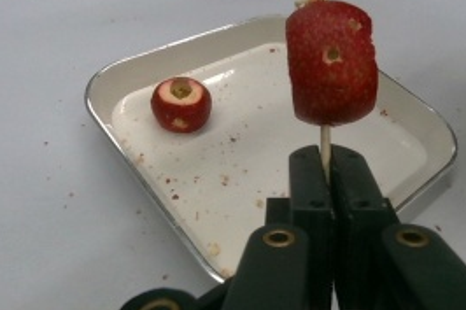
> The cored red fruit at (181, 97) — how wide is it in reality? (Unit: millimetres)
29 millimetres
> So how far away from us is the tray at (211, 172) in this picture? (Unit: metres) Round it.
0.18 metres
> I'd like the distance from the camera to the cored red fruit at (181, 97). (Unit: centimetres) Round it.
19 centimetres
